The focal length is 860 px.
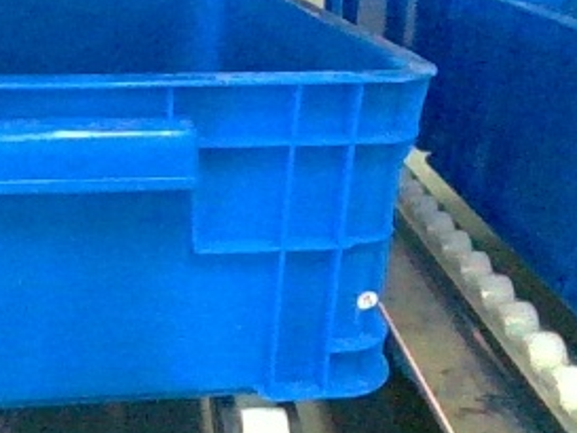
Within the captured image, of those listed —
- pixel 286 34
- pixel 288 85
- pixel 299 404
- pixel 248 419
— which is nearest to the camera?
pixel 288 85

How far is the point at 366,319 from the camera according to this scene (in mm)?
410

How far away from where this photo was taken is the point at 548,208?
1.843ft

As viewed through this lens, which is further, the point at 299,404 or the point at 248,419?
the point at 299,404

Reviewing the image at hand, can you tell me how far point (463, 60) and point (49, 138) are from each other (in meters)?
0.459

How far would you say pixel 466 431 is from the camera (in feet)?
1.210

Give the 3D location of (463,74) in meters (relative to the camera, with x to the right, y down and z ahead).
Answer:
(0.137, -0.113, 0.701)

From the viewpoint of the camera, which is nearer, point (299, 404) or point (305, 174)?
point (305, 174)

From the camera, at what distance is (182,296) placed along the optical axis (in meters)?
0.372

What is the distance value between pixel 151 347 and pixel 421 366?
0.422ft

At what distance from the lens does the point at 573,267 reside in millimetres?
527

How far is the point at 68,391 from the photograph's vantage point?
0.380m

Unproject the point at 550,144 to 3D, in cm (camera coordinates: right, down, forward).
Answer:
(16.2, -4.5, 55.9)

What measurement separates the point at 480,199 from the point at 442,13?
0.176 meters

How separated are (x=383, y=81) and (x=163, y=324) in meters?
0.141

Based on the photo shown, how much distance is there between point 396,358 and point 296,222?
0.103 metres

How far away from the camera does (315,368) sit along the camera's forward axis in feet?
1.328

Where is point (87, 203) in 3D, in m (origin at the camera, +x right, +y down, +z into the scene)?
(-0.082, -0.005, 0.340)

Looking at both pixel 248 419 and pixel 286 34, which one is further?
pixel 286 34

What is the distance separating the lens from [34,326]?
36.1 cm

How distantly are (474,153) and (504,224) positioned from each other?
0.079 meters

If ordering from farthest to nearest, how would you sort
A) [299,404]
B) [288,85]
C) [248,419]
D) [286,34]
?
[286,34] > [299,404] > [248,419] > [288,85]

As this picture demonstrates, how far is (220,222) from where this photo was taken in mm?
360
